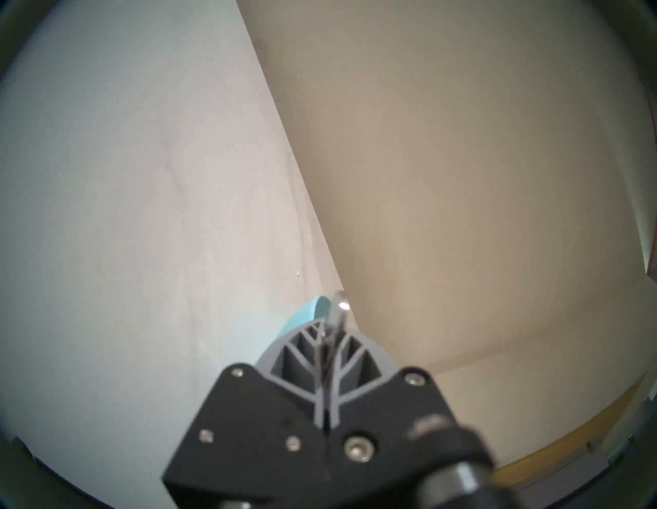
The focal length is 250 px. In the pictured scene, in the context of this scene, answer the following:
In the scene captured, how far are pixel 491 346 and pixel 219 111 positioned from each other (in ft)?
5.173

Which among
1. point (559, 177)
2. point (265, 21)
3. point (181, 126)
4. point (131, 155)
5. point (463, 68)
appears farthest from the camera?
point (559, 177)

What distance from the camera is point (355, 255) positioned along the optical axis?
1.028 metres

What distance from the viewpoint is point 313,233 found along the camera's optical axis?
64.2 centimetres

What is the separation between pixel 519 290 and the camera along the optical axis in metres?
1.107

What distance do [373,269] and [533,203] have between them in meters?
0.724

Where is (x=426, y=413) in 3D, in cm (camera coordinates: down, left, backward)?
(4.1, -2.5, -5.8)

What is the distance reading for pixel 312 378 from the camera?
7.8cm

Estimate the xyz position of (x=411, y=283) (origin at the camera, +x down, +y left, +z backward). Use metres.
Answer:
(0.131, -0.374, -1.086)

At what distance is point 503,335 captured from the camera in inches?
48.34

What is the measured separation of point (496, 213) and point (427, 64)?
62.1cm

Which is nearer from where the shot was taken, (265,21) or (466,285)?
(265,21)

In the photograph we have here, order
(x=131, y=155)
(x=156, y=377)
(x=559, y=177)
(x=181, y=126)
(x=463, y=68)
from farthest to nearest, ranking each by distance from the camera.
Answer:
(x=559, y=177) > (x=463, y=68) > (x=181, y=126) > (x=131, y=155) > (x=156, y=377)

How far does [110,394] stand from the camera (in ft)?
0.225

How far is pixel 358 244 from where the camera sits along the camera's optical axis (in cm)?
100.6

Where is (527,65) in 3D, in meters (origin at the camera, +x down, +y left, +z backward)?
(-0.686, -0.732, -0.706)

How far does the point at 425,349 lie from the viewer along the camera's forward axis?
126.0 cm

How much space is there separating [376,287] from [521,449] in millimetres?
979

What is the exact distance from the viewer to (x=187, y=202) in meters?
0.156

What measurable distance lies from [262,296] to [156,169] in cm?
13.3

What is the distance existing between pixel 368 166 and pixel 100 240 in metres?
0.883

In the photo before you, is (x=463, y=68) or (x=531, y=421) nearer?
(x=463, y=68)

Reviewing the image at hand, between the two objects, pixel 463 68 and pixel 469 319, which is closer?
pixel 463 68
